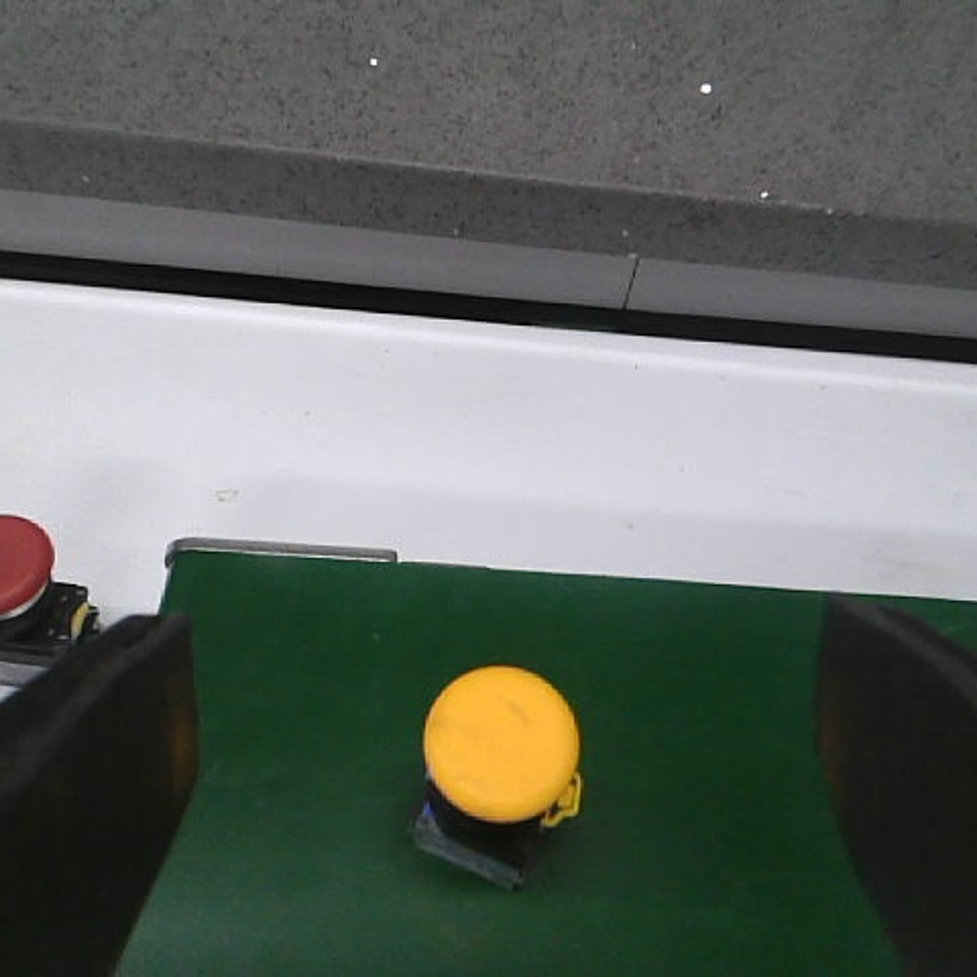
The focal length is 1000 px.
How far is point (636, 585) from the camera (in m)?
0.35
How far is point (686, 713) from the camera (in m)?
0.33
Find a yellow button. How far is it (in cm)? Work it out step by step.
Pixel: (499, 741)
Opposite edges: (424, 743), (579, 743)
Apparent size = 579 - 424 = 155 px
Actual size ~ 4.0 cm
Depth = focal length * actual size / apparent size = 1000 * 4.0 / 155 = 25.8 cm
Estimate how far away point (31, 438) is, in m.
0.45
